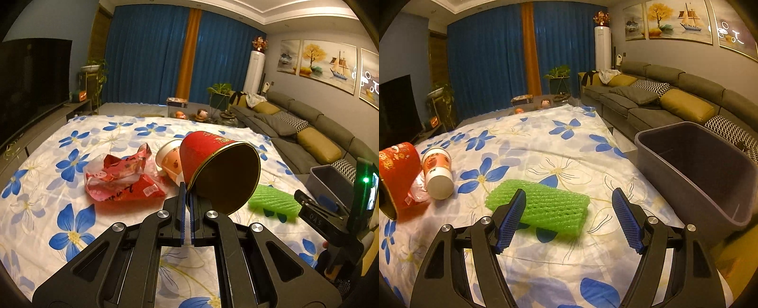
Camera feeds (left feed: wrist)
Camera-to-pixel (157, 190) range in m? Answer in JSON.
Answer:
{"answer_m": 0.20}
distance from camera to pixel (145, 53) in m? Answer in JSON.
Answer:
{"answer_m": 2.42}
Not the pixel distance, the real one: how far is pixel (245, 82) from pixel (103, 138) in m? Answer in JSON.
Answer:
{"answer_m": 3.36}
